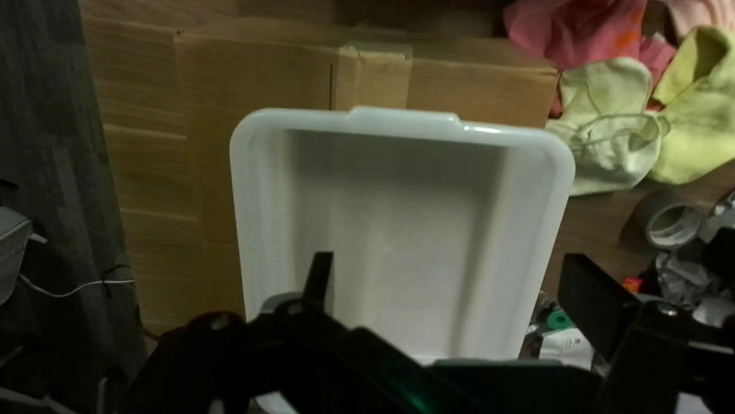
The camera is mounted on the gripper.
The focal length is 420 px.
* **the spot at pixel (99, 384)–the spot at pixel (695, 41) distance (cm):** 277.2
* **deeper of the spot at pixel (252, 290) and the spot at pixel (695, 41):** spot at pixel (695, 41)
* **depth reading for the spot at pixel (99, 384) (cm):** 224.5
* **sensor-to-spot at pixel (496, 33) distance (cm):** 60.1
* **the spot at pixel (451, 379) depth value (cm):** 8.4
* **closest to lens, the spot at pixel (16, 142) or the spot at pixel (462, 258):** spot at pixel (462, 258)
